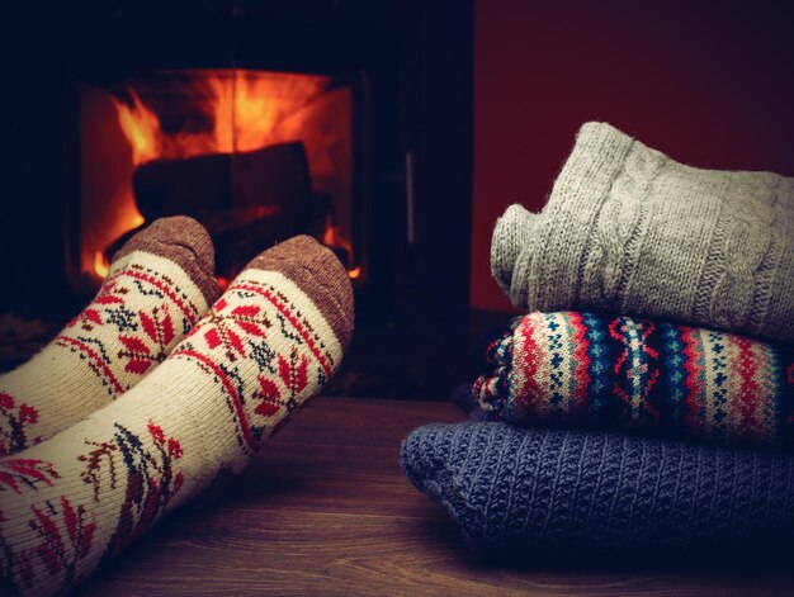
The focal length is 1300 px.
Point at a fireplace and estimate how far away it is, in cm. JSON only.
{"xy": [222, 162], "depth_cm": 201.0}
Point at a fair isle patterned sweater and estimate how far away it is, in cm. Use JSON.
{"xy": [641, 378], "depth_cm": 109.7}
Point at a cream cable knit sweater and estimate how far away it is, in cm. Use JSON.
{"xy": [653, 240], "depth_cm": 110.4}
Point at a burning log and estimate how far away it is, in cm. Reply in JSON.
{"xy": [232, 197], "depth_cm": 200.8}
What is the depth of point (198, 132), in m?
2.013
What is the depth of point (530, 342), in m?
1.100
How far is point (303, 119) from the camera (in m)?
2.006
